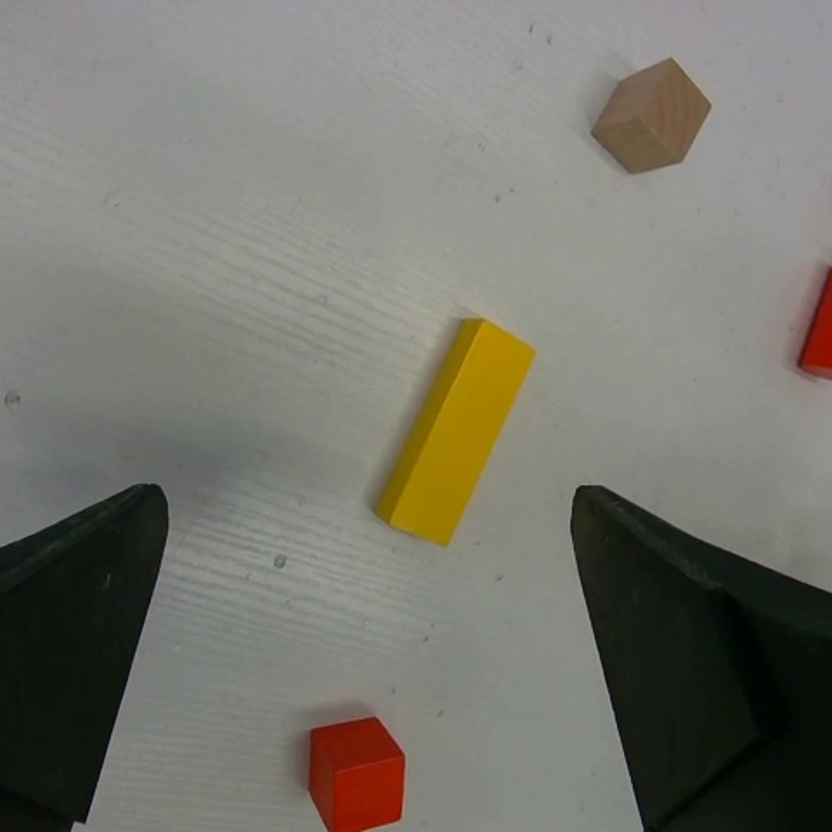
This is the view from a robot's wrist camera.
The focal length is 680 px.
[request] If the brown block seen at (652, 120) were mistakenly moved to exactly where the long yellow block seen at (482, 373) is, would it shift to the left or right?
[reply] Left
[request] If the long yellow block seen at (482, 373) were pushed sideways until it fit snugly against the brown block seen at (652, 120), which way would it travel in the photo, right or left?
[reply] Right
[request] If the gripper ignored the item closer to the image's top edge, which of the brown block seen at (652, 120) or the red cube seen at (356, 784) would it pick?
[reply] The red cube
